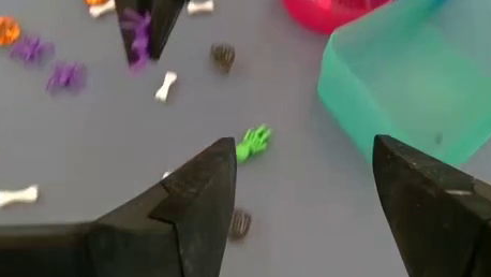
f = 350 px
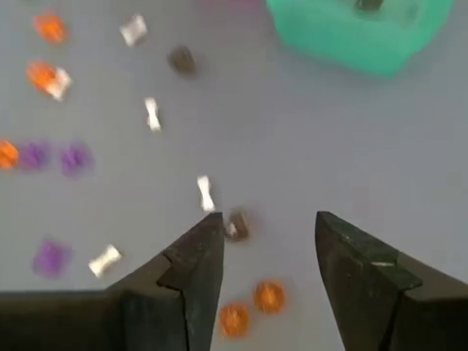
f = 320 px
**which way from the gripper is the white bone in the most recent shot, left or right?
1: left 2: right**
1

